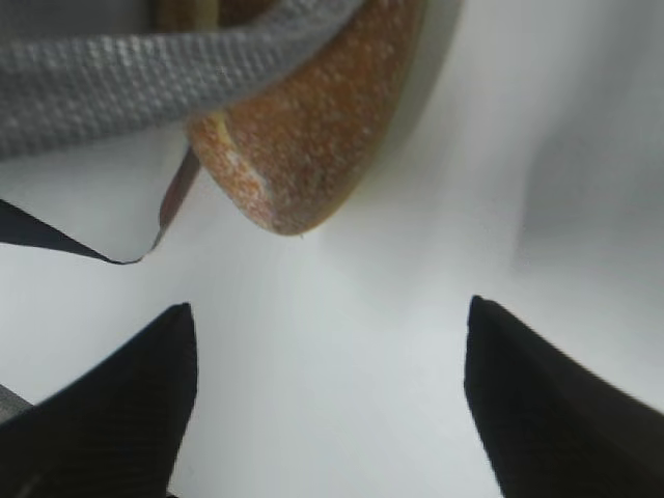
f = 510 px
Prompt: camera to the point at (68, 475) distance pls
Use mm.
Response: 64 millimetres.

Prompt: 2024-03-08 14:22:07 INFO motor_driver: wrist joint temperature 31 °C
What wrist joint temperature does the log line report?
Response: The log line reports 31 °C.

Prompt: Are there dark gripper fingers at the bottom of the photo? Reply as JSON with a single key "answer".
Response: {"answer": "yes"}

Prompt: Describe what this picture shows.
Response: A golden-brown, bread-like item lies on a pale surface beside a grey strap-like piece and a grey object, with two black gripper fingers reaching in from the bottom.

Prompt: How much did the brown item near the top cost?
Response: I can't tell its price from a photo.

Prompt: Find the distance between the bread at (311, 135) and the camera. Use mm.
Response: 119 millimetres.

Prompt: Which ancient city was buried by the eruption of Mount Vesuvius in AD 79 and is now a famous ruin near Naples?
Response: It was Pompeii.

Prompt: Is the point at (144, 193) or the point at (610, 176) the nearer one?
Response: The point at (610, 176).

